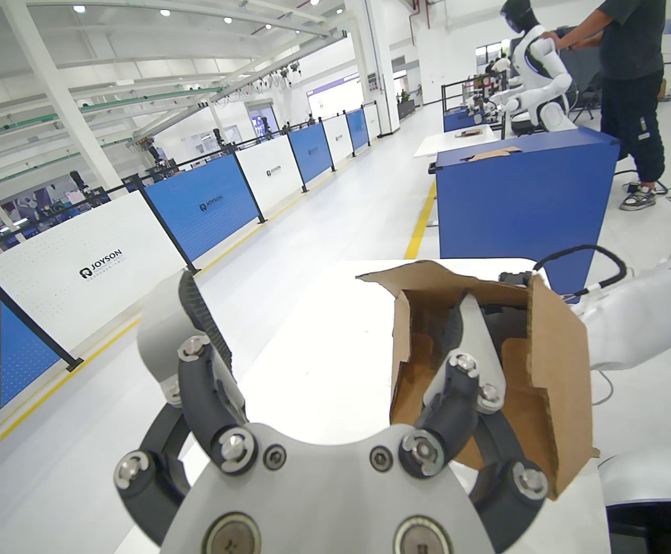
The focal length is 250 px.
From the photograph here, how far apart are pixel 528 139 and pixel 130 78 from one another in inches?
268.84

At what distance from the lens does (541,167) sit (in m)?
0.876

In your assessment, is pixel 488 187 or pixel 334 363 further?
pixel 488 187

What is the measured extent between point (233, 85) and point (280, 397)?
7506mm

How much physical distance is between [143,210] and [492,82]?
19.572 feet

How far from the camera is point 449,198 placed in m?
1.060

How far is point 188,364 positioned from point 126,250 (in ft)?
9.875

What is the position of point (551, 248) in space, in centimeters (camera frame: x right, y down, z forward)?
(96.2, -14.7, 102.5)

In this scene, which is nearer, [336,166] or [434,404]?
[434,404]

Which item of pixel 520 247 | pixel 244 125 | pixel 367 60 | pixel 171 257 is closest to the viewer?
pixel 520 247

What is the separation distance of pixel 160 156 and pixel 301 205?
3.938 meters

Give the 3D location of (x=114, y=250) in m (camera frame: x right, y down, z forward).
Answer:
(-2.009, -0.311, 2.291)

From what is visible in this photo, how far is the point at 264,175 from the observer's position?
3.894 m

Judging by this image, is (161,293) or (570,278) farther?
(570,278)

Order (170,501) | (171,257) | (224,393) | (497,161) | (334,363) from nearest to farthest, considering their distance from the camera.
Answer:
(170,501)
(224,393)
(334,363)
(497,161)
(171,257)

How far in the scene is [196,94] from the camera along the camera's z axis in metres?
5.489

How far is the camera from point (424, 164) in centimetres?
404.8

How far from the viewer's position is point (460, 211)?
1.075m

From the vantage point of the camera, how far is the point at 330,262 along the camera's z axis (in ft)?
7.523

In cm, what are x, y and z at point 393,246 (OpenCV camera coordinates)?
(59.7, -32.3, 222.9)

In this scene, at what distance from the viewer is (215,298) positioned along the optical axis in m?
2.330

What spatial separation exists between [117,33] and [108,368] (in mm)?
5699

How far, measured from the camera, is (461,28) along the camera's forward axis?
5.441 meters
